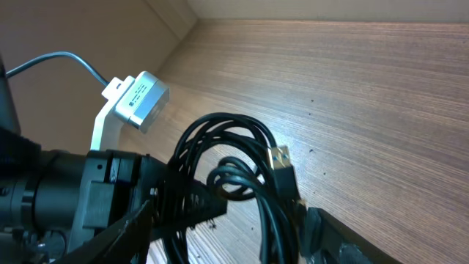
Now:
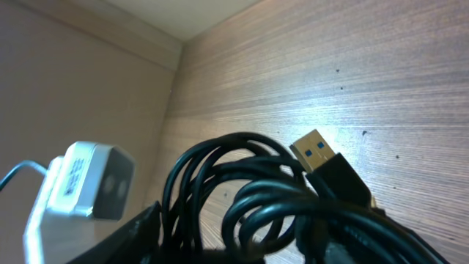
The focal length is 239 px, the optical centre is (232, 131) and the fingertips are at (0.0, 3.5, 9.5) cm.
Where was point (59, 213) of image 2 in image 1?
[120, 115]
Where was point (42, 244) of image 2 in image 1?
[103, 129]
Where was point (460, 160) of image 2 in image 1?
[357, 187]
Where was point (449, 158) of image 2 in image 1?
[352, 184]
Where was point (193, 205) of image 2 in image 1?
[200, 148]
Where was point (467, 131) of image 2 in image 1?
[369, 171]
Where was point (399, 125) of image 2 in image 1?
[334, 154]
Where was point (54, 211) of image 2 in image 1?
[117, 112]
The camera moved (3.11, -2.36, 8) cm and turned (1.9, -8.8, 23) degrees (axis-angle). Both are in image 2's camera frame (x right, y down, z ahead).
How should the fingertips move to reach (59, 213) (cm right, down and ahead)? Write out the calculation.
Match in image 1: (120, 115)
Lens distortion: small
With the camera's turn undone = (120, 115) rotated by (-1.9, 8.8, -23) degrees = (165, 159)
Disparity in x = 165 - 59 = 106 px
Pixels from centre = 165 - 232 = -67 px
Depth = (focal length · move right - pixels from centre · move ahead) / disparity = (239 · 3.11 - (-67) · 8) / 106 = (743.29 - (-536)) / 106 = 1279.29 / 106 = 12.1 cm
Right of the camera = (x - centre x) · depth / focal length = (59 - 232) · 12.1 / 239 = -8.8 cm
Down from the camera = (y - centre y) · depth / focal length = (213 - 131) · 12.1 / 239 = 4.2 cm
From the fingertips = (right, down, depth) - fingertips = (-8.8, 4.2, 12.1) - (0.0, 3.5, 9.5) = (-8.8, 0.7, 2.6) cm
Between the fingers? no
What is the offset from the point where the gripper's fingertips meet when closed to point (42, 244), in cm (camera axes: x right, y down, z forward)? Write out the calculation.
Match in image 1: (103, 129)
Lens distortion: small
With the camera's turn undone = (103, 129) rotated by (-1.9, 8.8, -23) degrees = (156, 177)
Disparity in x = 156 - 42 = 114 px
Pixels from centre = 156 - 232 = -76 px
Depth = (focal length · move right - pixels from centre · move ahead) / disparity = (239 · 3.11 - (-76) · 8) / 114 = (743.29 - (-608)) / 114 = 1351.29 / 114 = 11.9 cm
Right of the camera ≈ -9.6 cm
Down from the camera ≈ 5.7 cm
From the fingertips = (right, down, depth) - fingertips = (-9.6, 5.7, 11.9) - (0.0, 3.5, 9.5) = (-9.6, 2.2, 2.4) cm
Between the fingers? no
